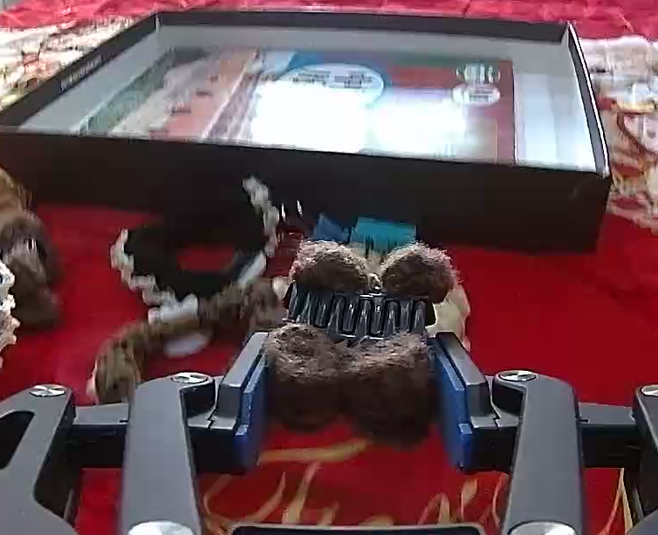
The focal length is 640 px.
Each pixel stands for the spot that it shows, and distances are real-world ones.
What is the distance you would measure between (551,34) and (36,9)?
585 millimetres

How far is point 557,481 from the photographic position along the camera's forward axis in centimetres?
6.9

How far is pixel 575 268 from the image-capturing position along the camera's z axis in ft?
0.851

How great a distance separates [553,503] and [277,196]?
0.234 m

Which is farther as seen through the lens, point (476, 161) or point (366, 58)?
point (366, 58)

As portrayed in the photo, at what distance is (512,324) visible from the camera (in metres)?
0.237

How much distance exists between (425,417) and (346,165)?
0.523 ft

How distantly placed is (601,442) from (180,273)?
0.633 ft

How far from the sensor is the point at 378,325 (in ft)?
0.461

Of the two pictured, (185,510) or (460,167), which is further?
(460,167)

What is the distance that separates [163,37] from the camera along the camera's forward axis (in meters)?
0.478

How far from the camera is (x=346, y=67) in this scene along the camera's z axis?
430 millimetres

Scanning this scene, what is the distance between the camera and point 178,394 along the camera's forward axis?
0.306ft

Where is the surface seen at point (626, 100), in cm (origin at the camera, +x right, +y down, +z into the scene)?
(19.5, -10.6, 38.6)

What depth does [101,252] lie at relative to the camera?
0.289 m

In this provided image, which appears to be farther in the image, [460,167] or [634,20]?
[634,20]

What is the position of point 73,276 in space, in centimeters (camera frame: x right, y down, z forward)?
(-11.3, 0.6, 27.4)

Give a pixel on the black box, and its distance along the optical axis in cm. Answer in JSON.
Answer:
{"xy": [271, 178], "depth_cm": 28.2}
